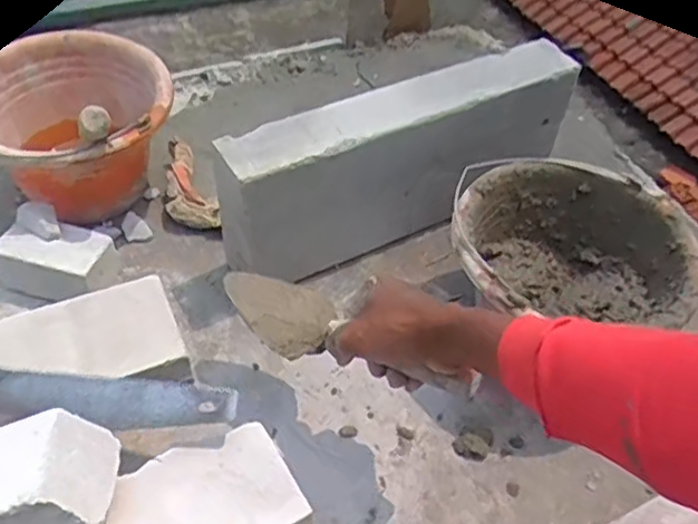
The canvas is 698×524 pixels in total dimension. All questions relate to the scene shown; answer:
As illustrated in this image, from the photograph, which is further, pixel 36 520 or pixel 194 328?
pixel 194 328

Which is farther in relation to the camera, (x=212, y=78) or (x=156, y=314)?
(x=212, y=78)

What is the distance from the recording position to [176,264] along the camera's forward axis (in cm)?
90.8

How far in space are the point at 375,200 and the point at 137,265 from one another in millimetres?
317

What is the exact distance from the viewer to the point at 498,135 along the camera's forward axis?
0.950m

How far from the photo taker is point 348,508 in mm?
728

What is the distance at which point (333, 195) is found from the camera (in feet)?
2.929

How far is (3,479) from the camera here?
21.70 inches

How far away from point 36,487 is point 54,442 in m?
0.037

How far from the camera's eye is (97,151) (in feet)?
2.641

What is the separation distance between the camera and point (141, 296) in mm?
756

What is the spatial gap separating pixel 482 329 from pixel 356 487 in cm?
30.5

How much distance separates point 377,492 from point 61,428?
12.55 inches

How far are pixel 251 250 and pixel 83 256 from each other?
7.79 inches

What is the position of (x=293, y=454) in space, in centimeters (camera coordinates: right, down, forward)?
(-5.9, 20.6, 75.7)

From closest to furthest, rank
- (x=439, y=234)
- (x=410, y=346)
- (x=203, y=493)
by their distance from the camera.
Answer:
(x=410, y=346), (x=203, y=493), (x=439, y=234)

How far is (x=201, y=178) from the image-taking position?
0.970m

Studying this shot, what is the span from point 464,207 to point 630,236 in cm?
22.7

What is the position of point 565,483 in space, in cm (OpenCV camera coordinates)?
(23.5, 24.0, 76.6)

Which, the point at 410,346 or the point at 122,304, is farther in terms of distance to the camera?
the point at 122,304

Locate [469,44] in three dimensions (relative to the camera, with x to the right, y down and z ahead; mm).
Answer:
(211, -379, 1230)

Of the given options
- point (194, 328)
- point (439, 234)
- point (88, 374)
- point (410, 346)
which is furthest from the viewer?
point (439, 234)

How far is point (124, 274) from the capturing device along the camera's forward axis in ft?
2.925
